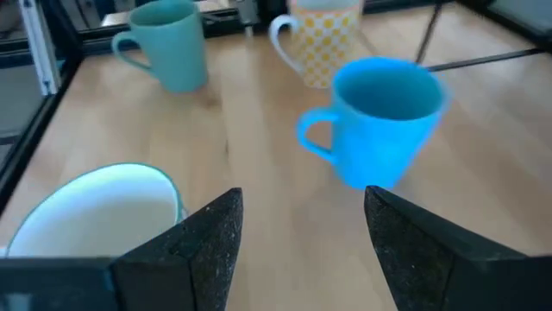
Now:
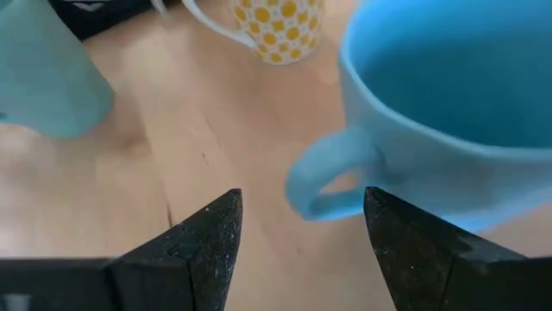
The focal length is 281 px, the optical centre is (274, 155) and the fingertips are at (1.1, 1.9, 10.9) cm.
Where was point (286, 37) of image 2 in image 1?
[320, 72]
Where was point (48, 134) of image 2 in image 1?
[166, 86]
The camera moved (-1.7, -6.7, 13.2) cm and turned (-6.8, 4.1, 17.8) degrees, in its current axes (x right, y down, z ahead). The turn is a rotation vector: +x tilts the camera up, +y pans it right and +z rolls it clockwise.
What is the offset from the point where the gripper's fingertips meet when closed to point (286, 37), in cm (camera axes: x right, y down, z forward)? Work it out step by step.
Same point in image 1: (320, 72)
Lens distortion: small, but the parallax is too slight for a reliable depth
Depth by eye ≈ 21.2 cm
Right of the camera = (x - centre x) · depth / focal length = (286 - 274) · 21.2 / 281 = 0.9 cm
Down from the camera = (y - centre y) · depth / focal length = (37 - 155) · 21.2 / 281 = -8.9 cm
From the fingertips = (right, down, depth) - fingertips = (0.9, -8.9, 21.2) - (1.1, 1.9, 10.9) = (-0.2, -10.8, 10.3) cm
Between the fingers? no
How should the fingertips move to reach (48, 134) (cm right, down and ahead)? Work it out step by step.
Same point in image 1: (166, 86)
Lens distortion: small
Corrected for the turn = (166, 86) rotated by (6.8, -4.1, -17.8) degrees = (116, 90)
Disparity in x = 116 - 48 = 68 px
Pixels from centre = 116 - 274 = -158 px
Depth = (focal length · move right - pixels from centre · move ahead) / disparity = (281 · (-1.7) - (-158) · 13.2) / 68 = (-477.7 - (-2085.6)) / 68 = 1607.9 / 68 = 23.6 cm
Right of the camera ≈ -19.3 cm
Down from the camera ≈ -1.8 cm
From the fingertips = (right, down, depth) - fingertips = (-19.3, -1.8, 23.6) - (1.1, 1.9, 10.9) = (-20.4, -3.7, 12.7) cm
Between the fingers? no
